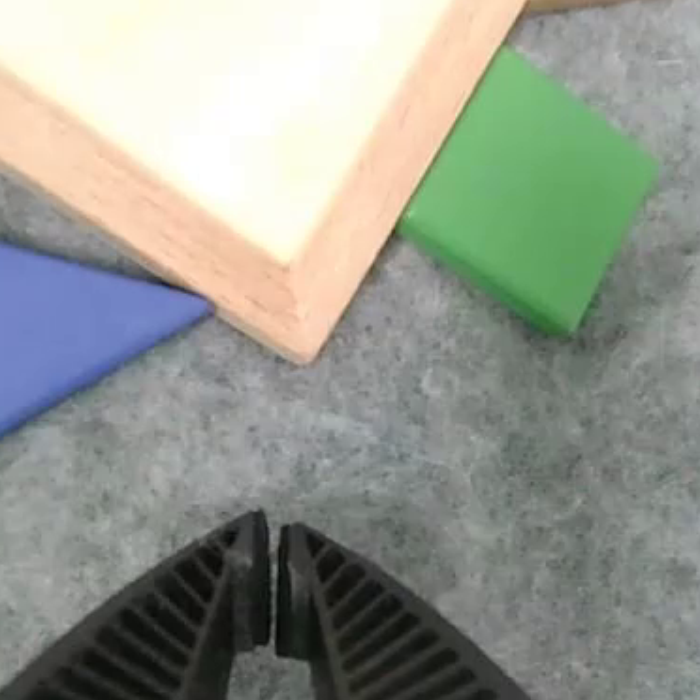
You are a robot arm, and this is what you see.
[INFO] the green square est. width: 3.3 centimetres.
[INFO] the green square observed depth: 13.8 centimetres.
[INFO] the tray z-depth: 12.5 centimetres.
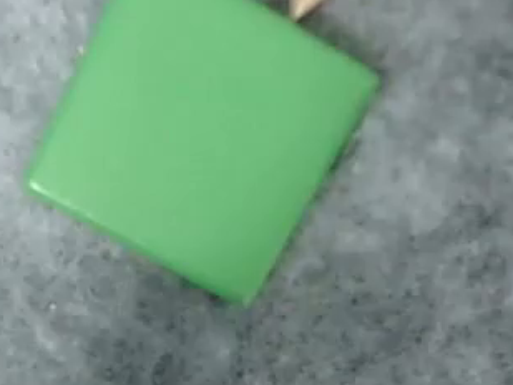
[INFO] the green square observed depth: 9.6 centimetres.
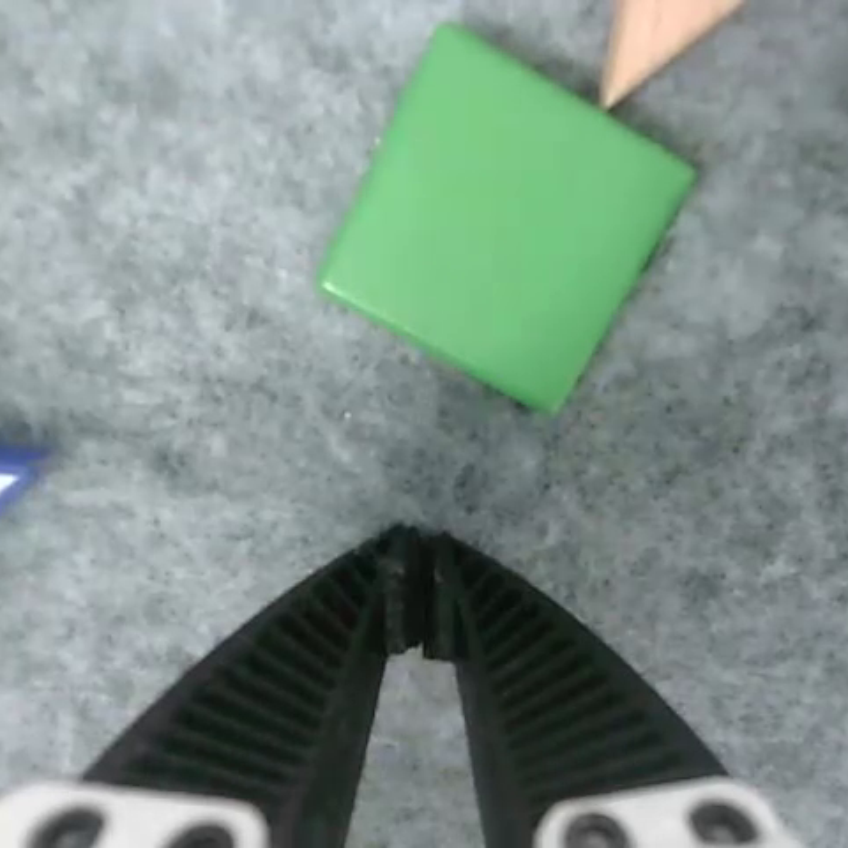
[INFO] the green square observed depth: 9.6 centimetres.
